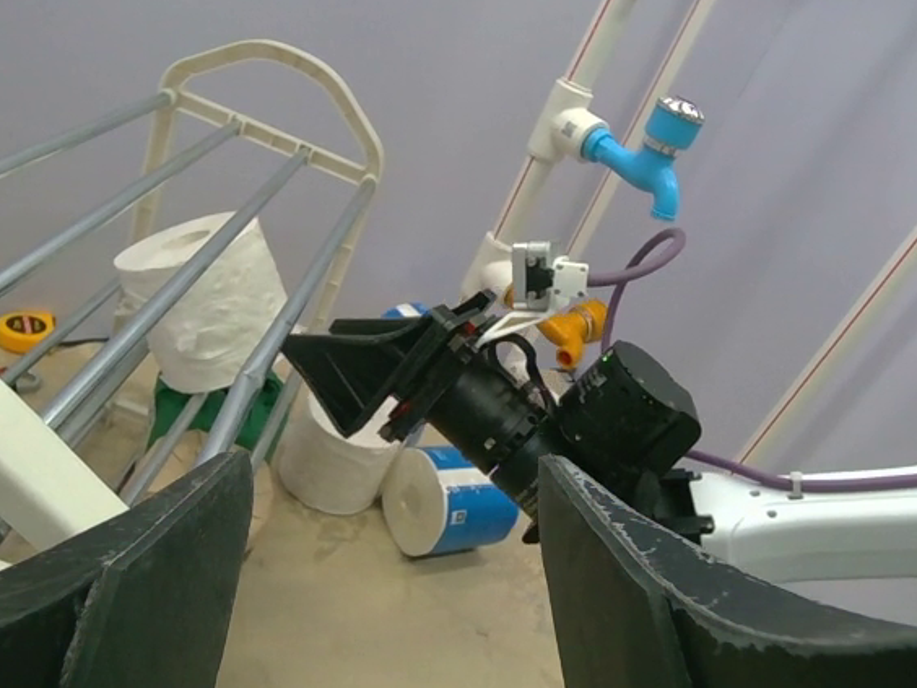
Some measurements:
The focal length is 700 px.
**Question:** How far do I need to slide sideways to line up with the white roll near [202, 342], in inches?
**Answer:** left 6.0 inches

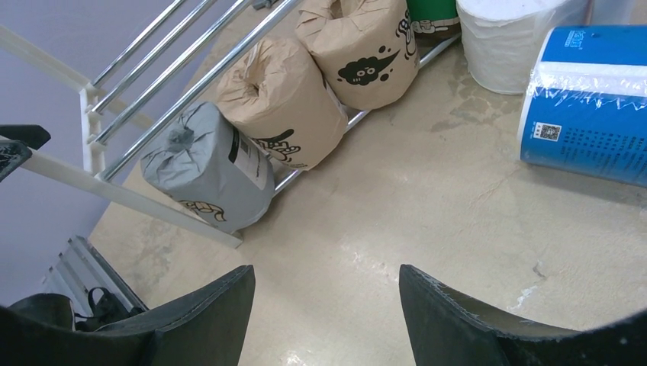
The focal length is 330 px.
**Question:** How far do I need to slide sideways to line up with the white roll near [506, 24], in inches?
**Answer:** right 5.9 inches

